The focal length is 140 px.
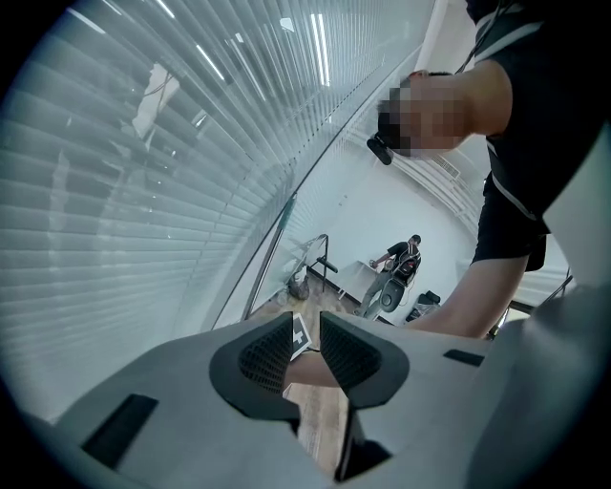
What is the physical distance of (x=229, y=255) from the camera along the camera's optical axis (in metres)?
0.352

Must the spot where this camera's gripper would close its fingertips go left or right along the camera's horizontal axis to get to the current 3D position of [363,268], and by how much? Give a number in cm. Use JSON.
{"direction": "right", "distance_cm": 107.6}

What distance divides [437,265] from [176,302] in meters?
3.678

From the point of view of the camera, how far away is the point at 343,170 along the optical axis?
72.5 cm

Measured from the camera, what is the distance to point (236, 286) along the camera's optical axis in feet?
1.374

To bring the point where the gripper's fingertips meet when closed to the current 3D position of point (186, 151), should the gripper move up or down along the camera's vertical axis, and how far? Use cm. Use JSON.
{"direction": "up", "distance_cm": 15.3}

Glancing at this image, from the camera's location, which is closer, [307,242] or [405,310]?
[307,242]

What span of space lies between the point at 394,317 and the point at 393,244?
1.472m

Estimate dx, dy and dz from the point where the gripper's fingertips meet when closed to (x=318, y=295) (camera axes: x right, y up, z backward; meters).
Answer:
(0.177, -0.661, -1.800)

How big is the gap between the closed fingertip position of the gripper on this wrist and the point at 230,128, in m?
0.223

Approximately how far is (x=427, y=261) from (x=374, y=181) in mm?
1907

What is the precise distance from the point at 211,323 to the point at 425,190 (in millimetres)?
3735

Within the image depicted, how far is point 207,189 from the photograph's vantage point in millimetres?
174

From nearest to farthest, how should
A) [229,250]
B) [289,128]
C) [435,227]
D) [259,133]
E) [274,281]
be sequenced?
1. [259,133]
2. [289,128]
3. [229,250]
4. [274,281]
5. [435,227]

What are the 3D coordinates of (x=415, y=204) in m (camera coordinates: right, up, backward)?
(2.224, 0.780, -2.434)

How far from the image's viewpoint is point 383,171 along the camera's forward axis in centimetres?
252.0

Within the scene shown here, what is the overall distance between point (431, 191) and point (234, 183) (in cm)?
332.6

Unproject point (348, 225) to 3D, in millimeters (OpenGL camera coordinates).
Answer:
(814, 329, -2595)

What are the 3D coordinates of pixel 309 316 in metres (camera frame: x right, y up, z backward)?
(0.046, -0.691, -1.278)

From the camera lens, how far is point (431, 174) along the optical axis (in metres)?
1.944

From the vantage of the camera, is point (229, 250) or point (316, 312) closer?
point (229, 250)

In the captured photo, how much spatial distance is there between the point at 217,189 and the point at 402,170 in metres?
3.144

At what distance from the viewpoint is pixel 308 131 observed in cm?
27.3

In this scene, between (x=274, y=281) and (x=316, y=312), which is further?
(x=316, y=312)

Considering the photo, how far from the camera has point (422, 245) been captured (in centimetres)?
240.2

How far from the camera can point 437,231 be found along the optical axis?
234.8cm

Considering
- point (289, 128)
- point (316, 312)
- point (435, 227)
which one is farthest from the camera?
point (435, 227)
